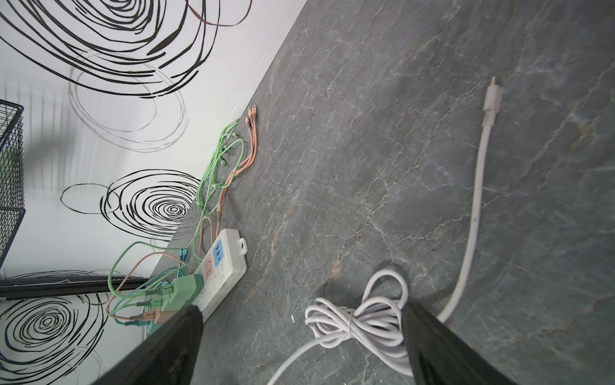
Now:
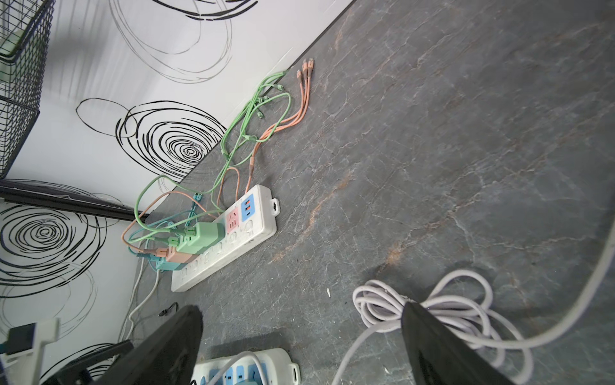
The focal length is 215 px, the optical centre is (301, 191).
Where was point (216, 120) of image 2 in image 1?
[190, 176]
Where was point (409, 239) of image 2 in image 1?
[344, 250]
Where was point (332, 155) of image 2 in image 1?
[280, 186]
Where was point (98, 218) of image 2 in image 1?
[99, 295]
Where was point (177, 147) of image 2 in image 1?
[160, 209]
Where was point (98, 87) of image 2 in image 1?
[76, 175]
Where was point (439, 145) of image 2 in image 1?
[352, 160]
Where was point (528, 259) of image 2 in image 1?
[428, 246]
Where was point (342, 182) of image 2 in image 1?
[289, 210]
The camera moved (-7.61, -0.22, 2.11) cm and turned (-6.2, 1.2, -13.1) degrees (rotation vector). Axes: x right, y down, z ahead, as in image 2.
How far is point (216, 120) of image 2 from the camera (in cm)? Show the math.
In image 1: (190, 176)
Lens distortion: small
Corrected for the turn = (190, 176) rotated by (6.2, -1.2, 13.1) degrees = (191, 126)
Parallax in x = 191 - 216 = -25 px
Pixels from centre = 191 - 301 = -110 px
Depth = (focal length * move right - pixels from centre * move ahead) / parallax = (215 * (-7.61) - (-110) * 2.11) / (-25) = (-1636.15 - (-232.1)) / (-25) = -1404.05 / (-25) = 56.2 cm
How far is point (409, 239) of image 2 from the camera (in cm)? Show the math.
In image 1: (344, 250)
Lens distortion: small
Corrected for the turn = (344, 250) rotated by (6.2, -1.2, 13.1) degrees = (327, 233)
Parallax in x = 327 - 409 = -82 px
Pixels from centre = 327 - 301 = 26 px
Depth = (focal length * move right - pixels from centre * move ahead) / parallax = (215 * (-7.61) - 26 * 2.11) / (-82) = (-1636.15 - 54.86) / (-82) = -1691.01 / (-82) = 20.6 cm
